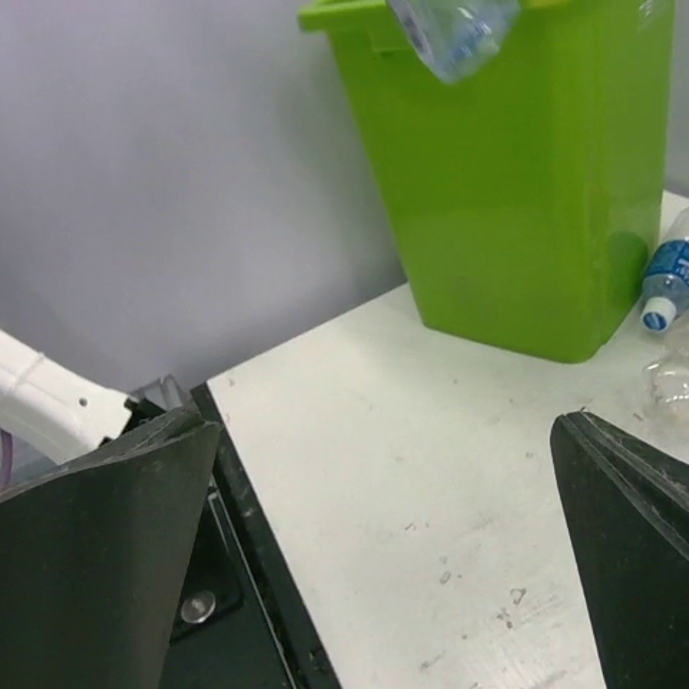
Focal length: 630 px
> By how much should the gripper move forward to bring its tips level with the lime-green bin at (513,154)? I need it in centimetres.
38.9 cm.
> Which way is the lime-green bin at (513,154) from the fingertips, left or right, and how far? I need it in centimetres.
10.7 cm right to line up with the lime-green bin at (513,154).
